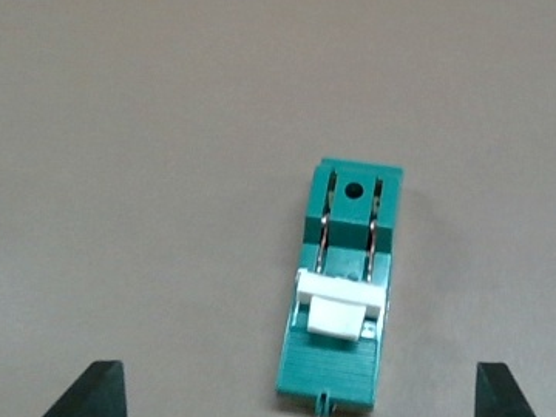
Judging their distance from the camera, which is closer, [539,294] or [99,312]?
[539,294]

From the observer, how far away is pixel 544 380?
270 mm

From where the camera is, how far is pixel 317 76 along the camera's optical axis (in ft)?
1.184

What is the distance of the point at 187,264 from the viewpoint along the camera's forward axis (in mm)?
317

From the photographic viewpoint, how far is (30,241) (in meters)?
0.334

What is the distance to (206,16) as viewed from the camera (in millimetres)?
392

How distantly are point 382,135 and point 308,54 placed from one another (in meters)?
0.074

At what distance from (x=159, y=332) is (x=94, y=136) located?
0.414 feet

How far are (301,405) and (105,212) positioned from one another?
14.7cm

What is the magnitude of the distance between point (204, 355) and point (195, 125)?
133 millimetres

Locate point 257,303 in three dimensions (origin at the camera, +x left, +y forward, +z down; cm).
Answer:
(1.0, 30.4, 4.7)

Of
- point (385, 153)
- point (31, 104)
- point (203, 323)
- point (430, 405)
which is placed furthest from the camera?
point (31, 104)

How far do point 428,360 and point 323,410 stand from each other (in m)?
0.058

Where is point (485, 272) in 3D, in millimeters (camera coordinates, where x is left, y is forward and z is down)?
(-106, 296, 33)

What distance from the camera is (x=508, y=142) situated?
32.6 cm

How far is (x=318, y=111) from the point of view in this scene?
349 millimetres

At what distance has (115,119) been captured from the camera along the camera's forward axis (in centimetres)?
36.3

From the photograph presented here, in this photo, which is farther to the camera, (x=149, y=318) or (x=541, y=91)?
(x=541, y=91)

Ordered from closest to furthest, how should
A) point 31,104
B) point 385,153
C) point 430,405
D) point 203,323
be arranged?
1. point 430,405
2. point 203,323
3. point 385,153
4. point 31,104

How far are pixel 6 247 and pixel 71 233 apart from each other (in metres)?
0.034

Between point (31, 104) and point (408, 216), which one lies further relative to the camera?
point (31, 104)

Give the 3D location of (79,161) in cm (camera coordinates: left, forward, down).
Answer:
(11.1, 35.3, -2.7)

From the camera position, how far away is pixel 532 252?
29.7 centimetres
